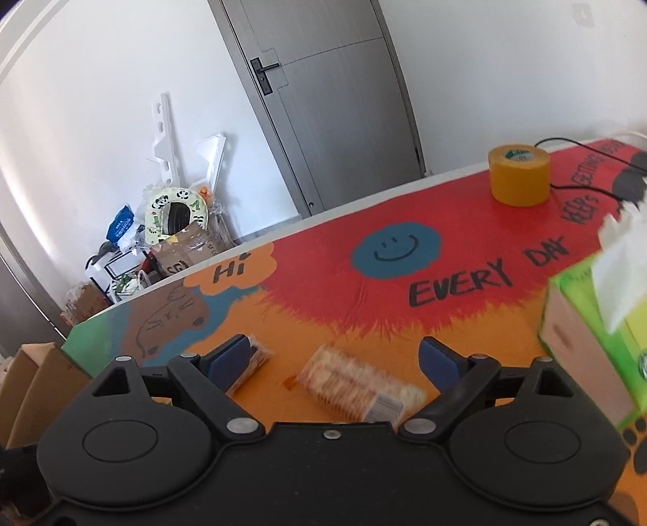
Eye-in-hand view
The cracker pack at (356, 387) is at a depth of 173 mm.
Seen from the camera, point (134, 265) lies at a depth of 1684 mm.
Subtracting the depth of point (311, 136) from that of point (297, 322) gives -1350 mm.
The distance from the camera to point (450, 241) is 283 mm.
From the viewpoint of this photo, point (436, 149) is 1479 mm away.
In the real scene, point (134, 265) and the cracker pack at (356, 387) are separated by 2008 mm, point to point.
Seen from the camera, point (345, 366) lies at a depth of 187 mm.
